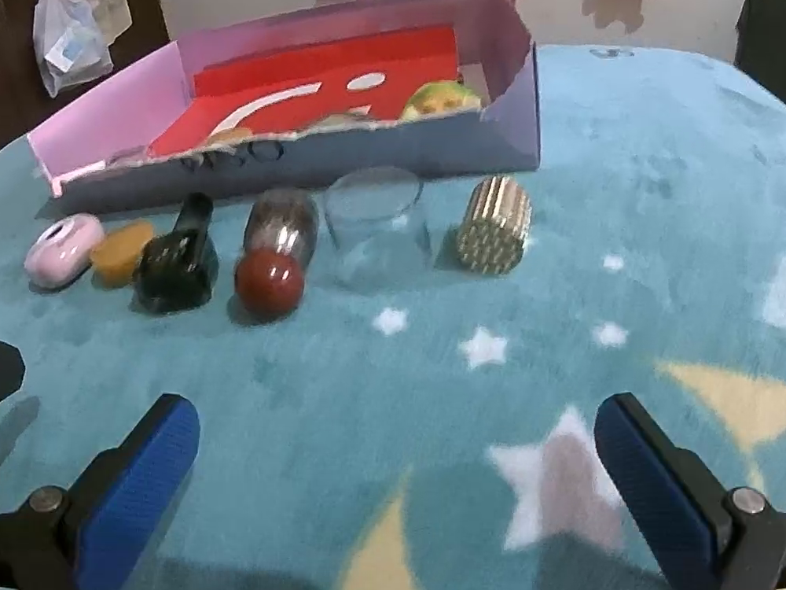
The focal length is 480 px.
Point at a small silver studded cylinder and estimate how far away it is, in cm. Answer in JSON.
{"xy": [492, 234], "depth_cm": 17.0}
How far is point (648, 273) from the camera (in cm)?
16.5
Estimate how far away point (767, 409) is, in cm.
10.9
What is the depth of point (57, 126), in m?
0.273
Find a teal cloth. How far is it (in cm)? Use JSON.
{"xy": [395, 539], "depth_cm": 10.6}
